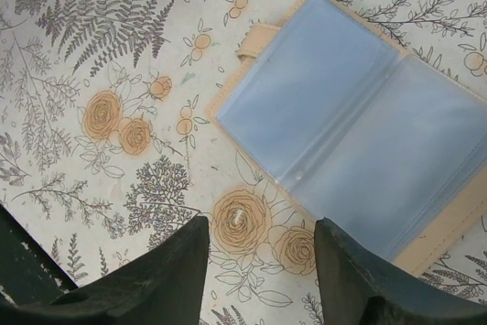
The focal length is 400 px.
Compared with the jaws, is the card holder near (x=376, y=141) on the left or the right? right
Tell me how much farther the gripper must advance to line up with the card holder near (x=376, y=141). Report lengths in millimeters. 65 millimeters
